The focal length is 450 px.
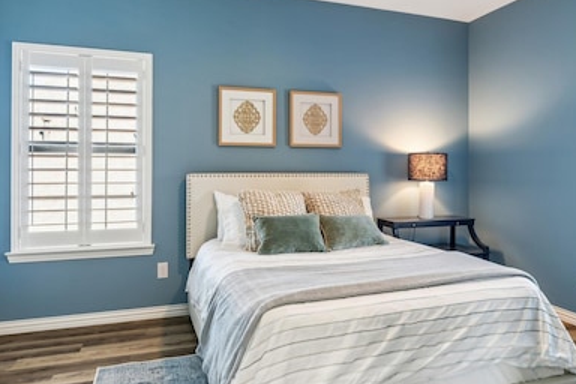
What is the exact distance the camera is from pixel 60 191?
11.9ft

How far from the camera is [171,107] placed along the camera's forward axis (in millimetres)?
3865

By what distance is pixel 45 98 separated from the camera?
3552mm

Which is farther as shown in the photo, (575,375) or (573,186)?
(573,186)

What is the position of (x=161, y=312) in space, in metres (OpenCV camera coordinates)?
(-1.07, 1.02, 3.94)

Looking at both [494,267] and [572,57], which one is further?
[572,57]

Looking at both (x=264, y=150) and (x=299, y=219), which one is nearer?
(x=299, y=219)

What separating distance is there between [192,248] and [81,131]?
1296 millimetres

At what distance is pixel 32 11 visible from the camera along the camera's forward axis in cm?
350

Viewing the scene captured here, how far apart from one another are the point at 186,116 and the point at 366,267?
2177 mm

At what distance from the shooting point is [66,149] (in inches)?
142

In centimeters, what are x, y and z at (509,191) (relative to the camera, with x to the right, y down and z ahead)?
(221, -1, 435)

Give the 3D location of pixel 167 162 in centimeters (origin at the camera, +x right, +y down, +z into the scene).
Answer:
(-103, -26, 388)

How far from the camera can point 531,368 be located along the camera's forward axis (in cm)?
211

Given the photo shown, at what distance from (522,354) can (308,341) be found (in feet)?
3.46

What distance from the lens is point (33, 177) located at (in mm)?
3572

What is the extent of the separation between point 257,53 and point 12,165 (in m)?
2.19

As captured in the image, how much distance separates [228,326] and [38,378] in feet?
5.08

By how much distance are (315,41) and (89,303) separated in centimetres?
306

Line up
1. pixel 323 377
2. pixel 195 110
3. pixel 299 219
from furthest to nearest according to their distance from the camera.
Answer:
pixel 195 110
pixel 299 219
pixel 323 377

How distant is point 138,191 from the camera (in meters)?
3.81

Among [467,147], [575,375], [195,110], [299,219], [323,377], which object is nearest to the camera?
[323,377]

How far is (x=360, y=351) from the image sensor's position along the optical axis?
186cm
